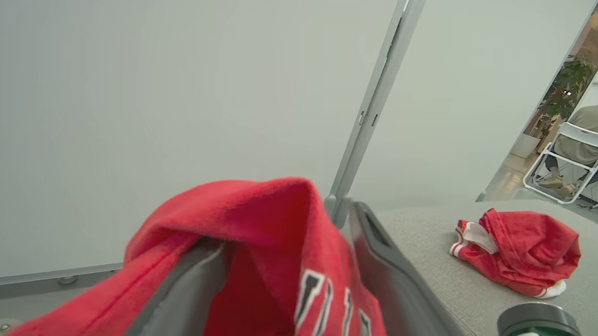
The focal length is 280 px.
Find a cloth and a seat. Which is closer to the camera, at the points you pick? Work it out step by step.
Cloth: pixel (519, 245), depth ≈ 39.0 cm
Seat: pixel (589, 137), depth ≈ 215.0 cm
Comparison: 39.0 < 215.0
Answer: cloth
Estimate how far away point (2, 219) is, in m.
0.46
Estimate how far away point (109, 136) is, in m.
0.48
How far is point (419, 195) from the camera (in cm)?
109.4
